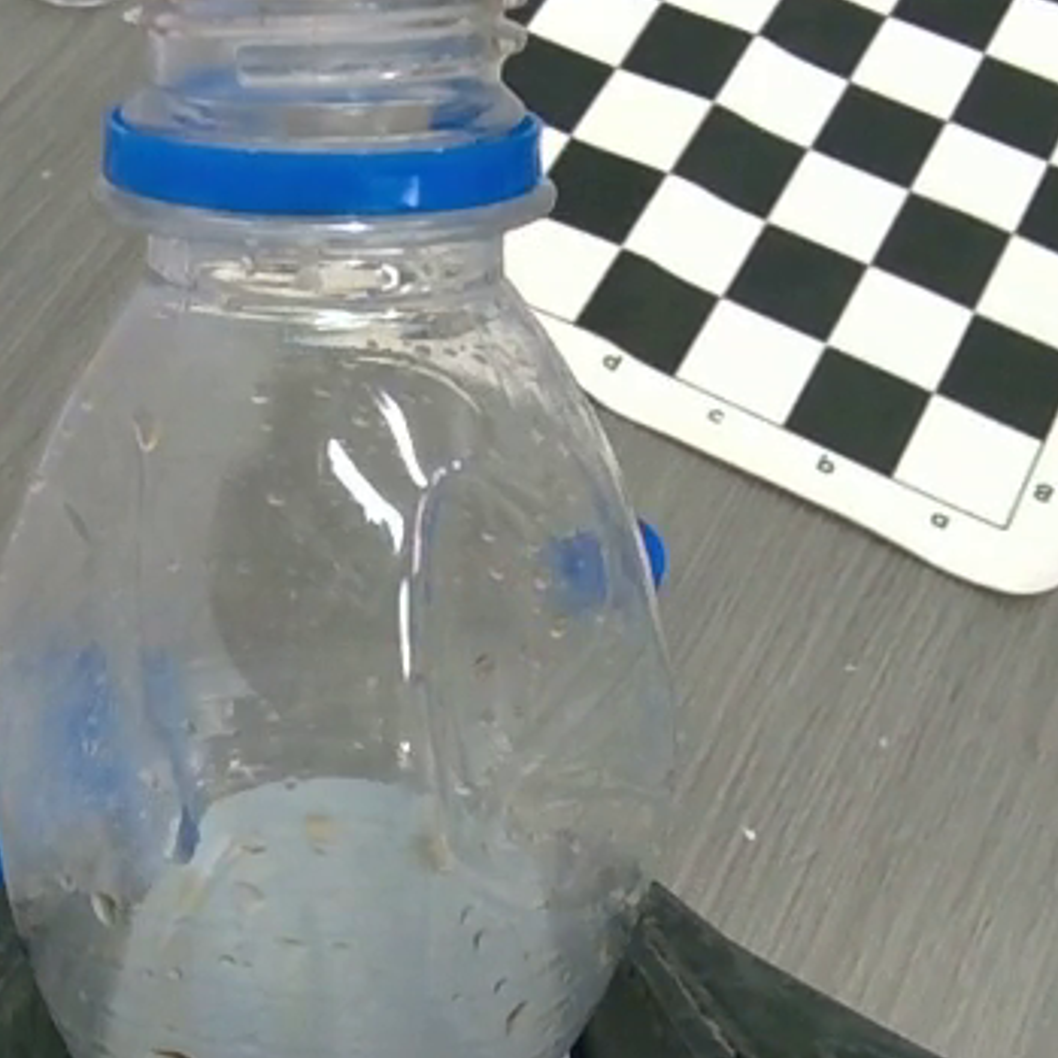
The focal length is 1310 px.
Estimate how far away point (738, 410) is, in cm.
41.4
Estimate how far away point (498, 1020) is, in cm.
9.8
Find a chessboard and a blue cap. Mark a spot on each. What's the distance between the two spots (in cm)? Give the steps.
Chessboard: pixel (895, 165), depth ~ 45.1 cm
Blue cap: pixel (216, 177), depth ~ 8.1 cm
Gap in the image plane ~ 24.8 cm
Depth gap = 45.1 - 8.1 = 37.0 cm
Distance = sqrt(gap in the image plane**2 + depth gap**2) = sqrt(24.8**2 + 37.0**2) = 44.5 cm
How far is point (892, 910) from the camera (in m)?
0.356
